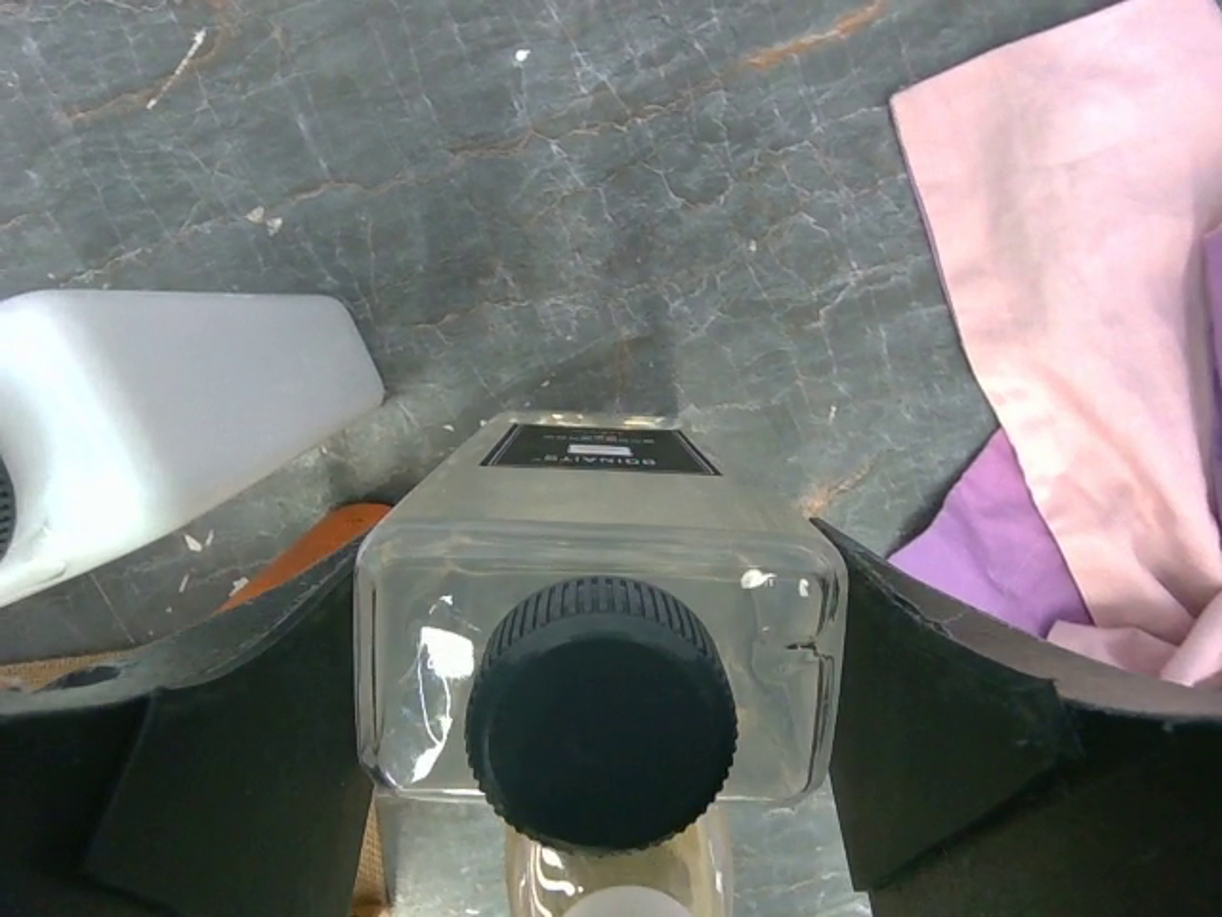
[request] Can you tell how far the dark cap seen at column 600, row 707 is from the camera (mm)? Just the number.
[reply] 82
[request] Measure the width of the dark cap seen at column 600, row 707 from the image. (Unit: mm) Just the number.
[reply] 30
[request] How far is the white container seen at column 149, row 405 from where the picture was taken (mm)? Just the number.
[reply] 128
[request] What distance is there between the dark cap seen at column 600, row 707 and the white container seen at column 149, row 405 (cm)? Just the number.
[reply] 9.8
